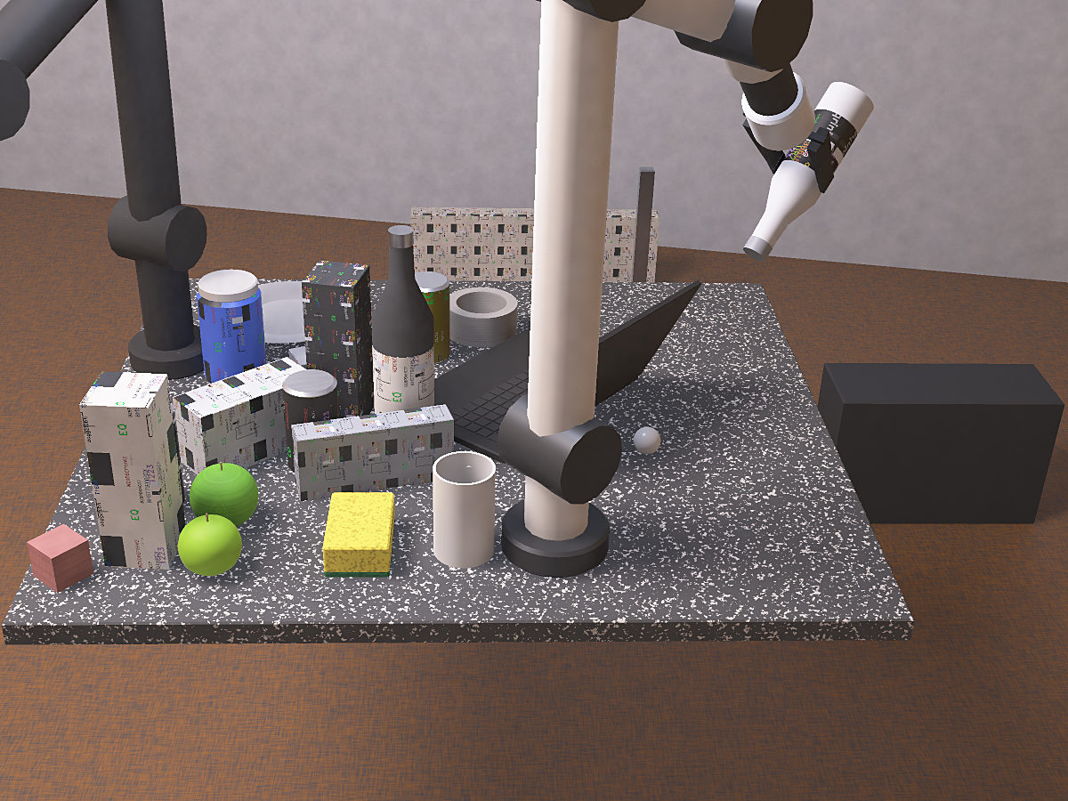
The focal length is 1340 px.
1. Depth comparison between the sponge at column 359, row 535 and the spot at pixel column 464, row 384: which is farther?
the spot at pixel column 464, row 384
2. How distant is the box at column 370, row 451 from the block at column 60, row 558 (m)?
0.37 metres
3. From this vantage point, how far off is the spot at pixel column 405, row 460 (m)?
1.64 metres
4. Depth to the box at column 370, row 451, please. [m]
1.62 metres
